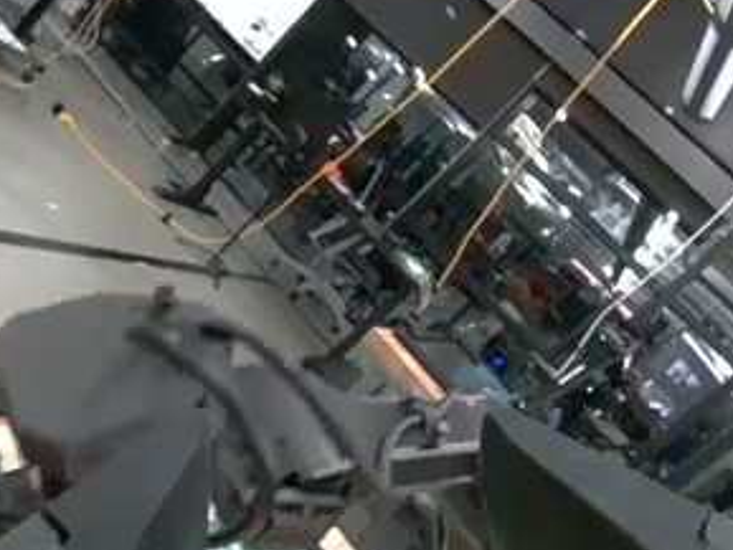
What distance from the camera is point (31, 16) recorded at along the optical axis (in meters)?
4.511

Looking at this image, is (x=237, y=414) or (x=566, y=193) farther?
(x=566, y=193)

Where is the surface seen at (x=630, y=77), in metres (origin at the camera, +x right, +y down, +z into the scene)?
(1.464, -1.109, 4.856)

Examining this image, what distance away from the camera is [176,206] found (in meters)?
4.767

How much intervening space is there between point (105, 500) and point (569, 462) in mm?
48

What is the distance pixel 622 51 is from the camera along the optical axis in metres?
4.874

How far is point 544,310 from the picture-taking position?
4.689 meters

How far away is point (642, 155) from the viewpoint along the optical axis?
15.769 ft

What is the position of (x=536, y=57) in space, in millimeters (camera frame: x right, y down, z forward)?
(954, -1245, 4888)

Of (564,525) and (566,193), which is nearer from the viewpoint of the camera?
(564,525)

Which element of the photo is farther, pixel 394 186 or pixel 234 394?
pixel 394 186

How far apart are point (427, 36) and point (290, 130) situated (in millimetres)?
1009

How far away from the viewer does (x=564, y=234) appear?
475.6 cm

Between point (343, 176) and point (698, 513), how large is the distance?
15.623 feet

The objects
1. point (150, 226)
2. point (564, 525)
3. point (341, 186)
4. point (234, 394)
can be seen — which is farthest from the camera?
point (341, 186)

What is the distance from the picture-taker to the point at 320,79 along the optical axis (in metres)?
4.845

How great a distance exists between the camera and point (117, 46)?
17.676 feet

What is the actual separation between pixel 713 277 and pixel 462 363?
252.3 cm

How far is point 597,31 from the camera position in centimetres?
490.7

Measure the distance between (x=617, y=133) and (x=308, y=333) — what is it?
209.6cm

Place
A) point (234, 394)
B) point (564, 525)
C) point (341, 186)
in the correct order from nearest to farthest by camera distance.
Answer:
point (564, 525) → point (234, 394) → point (341, 186)

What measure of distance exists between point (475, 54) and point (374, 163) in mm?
875

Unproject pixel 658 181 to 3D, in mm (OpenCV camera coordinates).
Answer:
(1597, -515, 4785)
